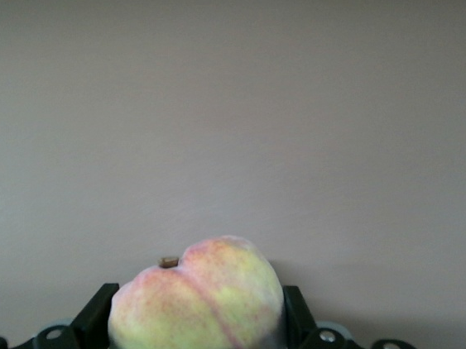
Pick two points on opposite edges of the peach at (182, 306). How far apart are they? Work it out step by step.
Physical size ~ 6.5 cm
Endpoints: (112, 306), (283, 306)
Apparent size = 283 - 112 = 171 px
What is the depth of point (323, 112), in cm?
22.7
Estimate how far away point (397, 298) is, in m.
0.186
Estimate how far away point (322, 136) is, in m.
0.222
